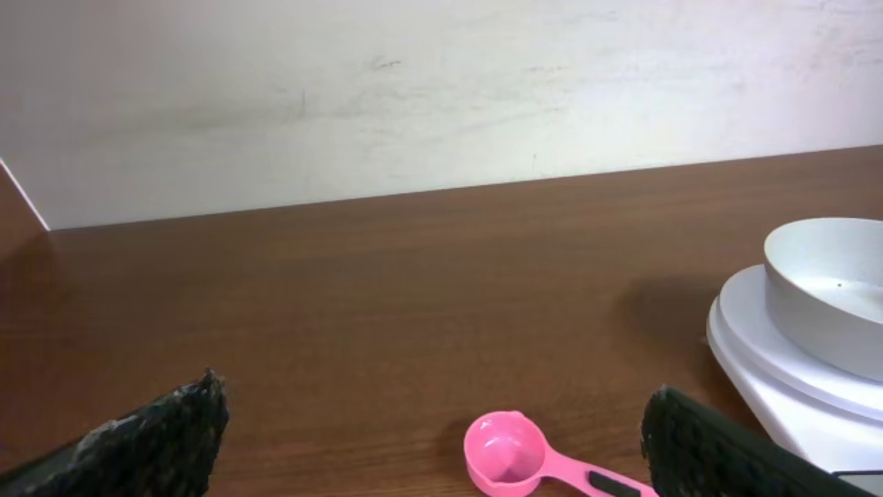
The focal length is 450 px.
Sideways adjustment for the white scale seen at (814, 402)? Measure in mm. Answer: right: 209 millimetres
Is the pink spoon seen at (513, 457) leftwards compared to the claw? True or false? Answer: false
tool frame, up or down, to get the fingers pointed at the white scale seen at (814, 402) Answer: down
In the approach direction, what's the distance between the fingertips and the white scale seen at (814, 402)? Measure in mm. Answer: ~114 millimetres
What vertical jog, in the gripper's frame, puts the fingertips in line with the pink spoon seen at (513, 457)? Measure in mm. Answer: down: 150 millimetres
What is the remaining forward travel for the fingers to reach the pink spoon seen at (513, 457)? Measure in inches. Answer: ~4.3 inches
